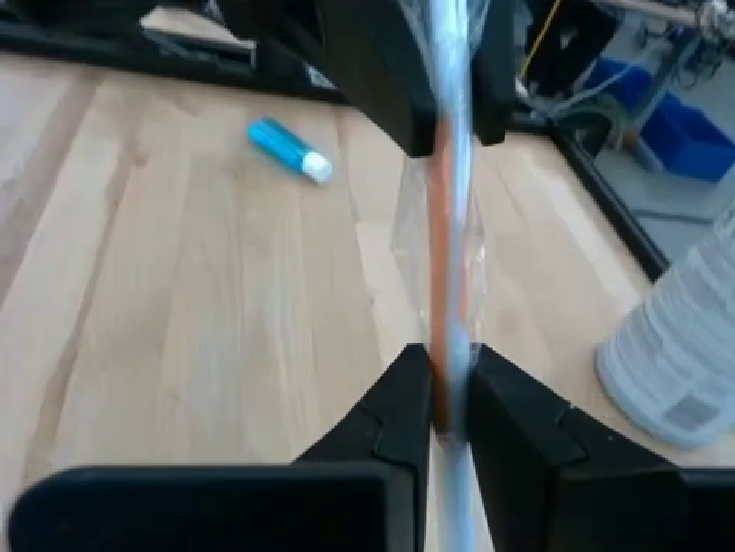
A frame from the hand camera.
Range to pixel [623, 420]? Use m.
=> approximately 0.35 m
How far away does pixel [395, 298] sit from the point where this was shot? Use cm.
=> approximately 39 cm
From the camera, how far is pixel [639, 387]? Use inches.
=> approximately 13 in
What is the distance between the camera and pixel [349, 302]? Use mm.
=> approximately 375 mm
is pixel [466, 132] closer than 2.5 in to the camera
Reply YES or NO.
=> NO
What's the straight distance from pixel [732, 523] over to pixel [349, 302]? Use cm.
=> approximately 34 cm
